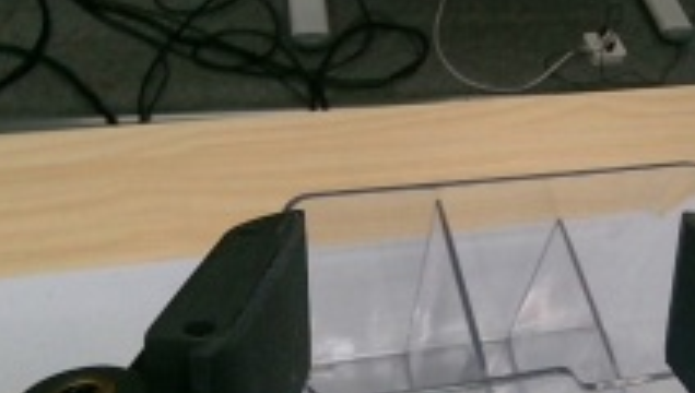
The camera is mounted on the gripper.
distance from camera to the surface at (191, 260)? Use centimetres. Answer in JSON. Answer: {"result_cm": 29.9}
Distance of the surface at (634, 283) from the lens? Use centimetres. Answer in JSON. Answer: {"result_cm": 22.7}
In terms of distance from the camera, does the surface at (40, 37) exceed the surface at (565, 132)? Answer in JSON. Answer: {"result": true}
How much distance separates the camera from the surface at (686, 18)? Use centimetres. Answer in JSON. Answer: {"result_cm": 134.4}
